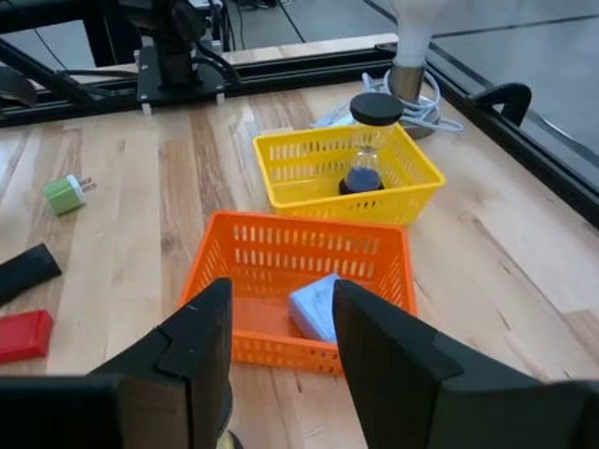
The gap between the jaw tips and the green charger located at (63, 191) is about 0.372 metres.
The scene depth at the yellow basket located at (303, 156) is 0.431 metres.
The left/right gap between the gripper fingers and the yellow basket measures 0.051 metres right.
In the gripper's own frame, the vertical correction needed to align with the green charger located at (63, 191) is 0.056 metres down.
